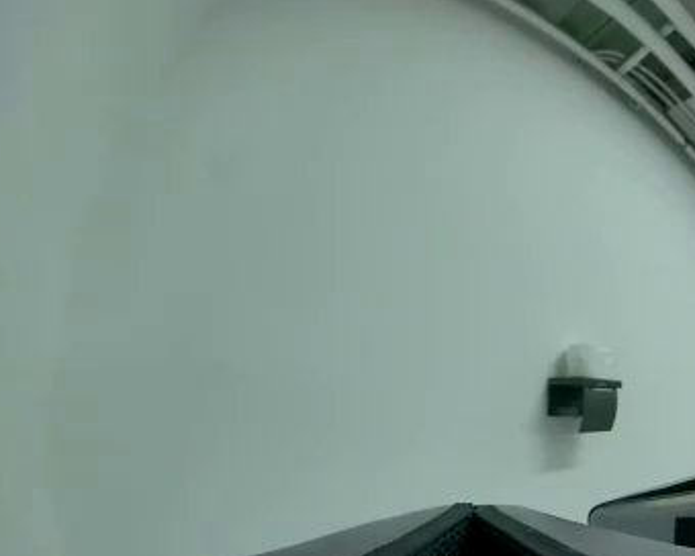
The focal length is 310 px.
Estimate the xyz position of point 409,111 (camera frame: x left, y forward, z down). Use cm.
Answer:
(-13.4, 78.7, -43.6)

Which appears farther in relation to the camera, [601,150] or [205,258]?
[601,150]

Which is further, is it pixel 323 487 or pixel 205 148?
pixel 205 148

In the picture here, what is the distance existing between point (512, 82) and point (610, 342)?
929mm

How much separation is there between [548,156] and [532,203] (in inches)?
8.84

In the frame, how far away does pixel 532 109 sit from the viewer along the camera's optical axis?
891mm

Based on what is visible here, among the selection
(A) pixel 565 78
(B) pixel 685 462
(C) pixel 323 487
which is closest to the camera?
(C) pixel 323 487

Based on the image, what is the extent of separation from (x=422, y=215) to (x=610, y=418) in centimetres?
67.1

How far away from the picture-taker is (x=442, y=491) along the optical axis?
0.512m

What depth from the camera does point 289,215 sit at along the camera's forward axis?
656 millimetres

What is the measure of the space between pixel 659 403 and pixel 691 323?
0.484m

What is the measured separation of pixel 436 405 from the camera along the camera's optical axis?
57.0cm

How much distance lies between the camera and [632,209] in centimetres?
85.4

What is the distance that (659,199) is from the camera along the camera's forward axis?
92.3 cm

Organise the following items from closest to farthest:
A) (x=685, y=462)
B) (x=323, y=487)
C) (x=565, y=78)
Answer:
1. (x=323, y=487)
2. (x=685, y=462)
3. (x=565, y=78)

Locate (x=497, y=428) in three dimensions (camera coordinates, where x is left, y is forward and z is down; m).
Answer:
(-0.316, 0.566, 0.328)

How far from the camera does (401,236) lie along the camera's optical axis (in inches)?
26.55

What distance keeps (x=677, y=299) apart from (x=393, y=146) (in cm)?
122.7

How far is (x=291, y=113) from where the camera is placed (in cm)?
73.3

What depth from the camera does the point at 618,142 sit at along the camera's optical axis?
0.961m

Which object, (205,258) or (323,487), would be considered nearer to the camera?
(323,487)

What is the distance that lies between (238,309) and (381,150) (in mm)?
463

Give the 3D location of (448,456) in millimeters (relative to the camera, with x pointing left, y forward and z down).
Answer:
(-188, 538, 365)
